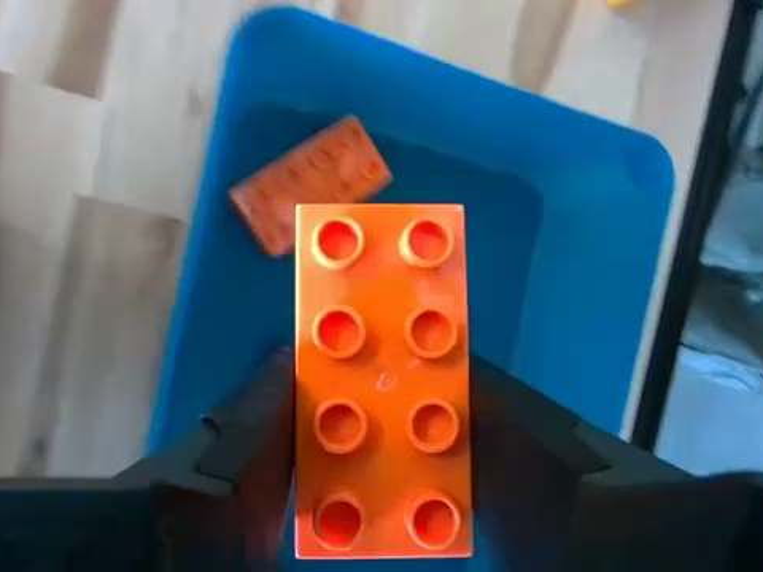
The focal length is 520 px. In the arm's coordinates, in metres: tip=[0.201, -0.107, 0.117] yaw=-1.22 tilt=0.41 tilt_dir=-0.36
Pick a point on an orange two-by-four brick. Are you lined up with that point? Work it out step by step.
Orange two-by-four brick: at (385, 382)
Going straight down, the gripper lands at: (378, 380)
Error right in the picture ≈ -0.006 m
Error up in the picture ≈ 0.004 m
Picture right, in the arm's axes = (cos(yaw), sin(yaw)) = (cos(-1.22), sin(-1.22)) = (0.344, -0.939)
Picture up, in the arm's axes = (-sin(yaw), cos(yaw)) = (0.939, 0.344)
Move = error right * picture right + error up * picture up = -0.006 * (0.344, -0.939) + 0.004 * (0.939, 0.344) = (0.002, 0.007) m
New position = tip + move = (0.201, -0.107) + (0.002, 0.007) = (0.203, -0.100) m
Length of the move = sqrt(0.002^2 + 0.007^2) = 0.007 m
Lined up (within 0.02 m)? 0.007 < 0.02, so yes
